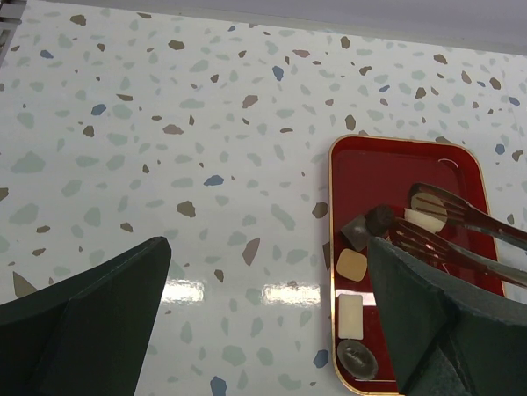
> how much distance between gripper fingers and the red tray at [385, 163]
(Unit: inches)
10.3 in
